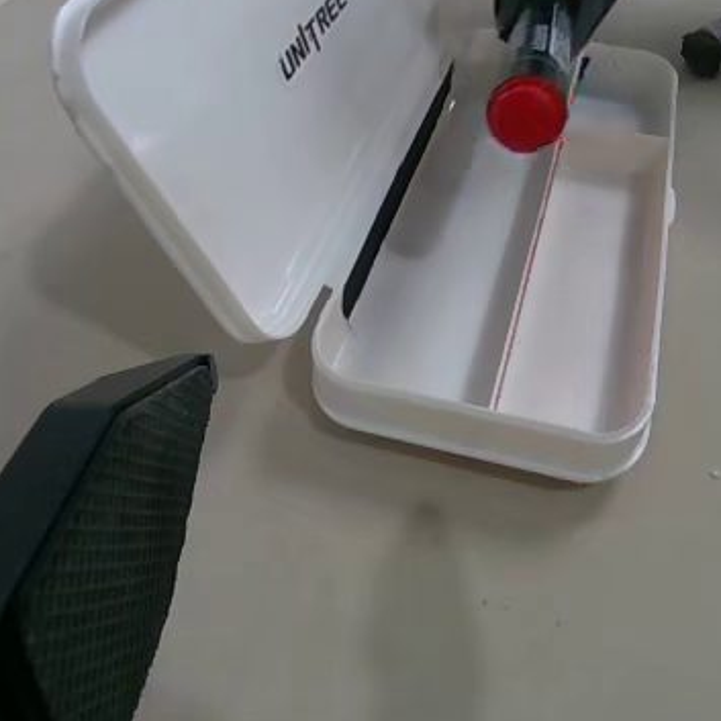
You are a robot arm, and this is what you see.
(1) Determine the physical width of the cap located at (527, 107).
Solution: Close to 0.022 meters.
